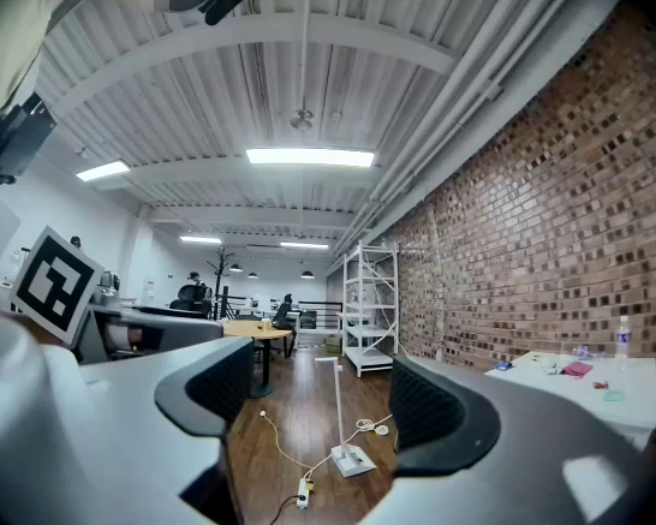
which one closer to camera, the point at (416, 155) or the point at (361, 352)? That would be the point at (416, 155).
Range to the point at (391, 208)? Its depth is about 3.06 meters.
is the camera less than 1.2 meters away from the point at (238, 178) no
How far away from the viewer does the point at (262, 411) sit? The point at (262, 411) sits about 1.38 meters away.
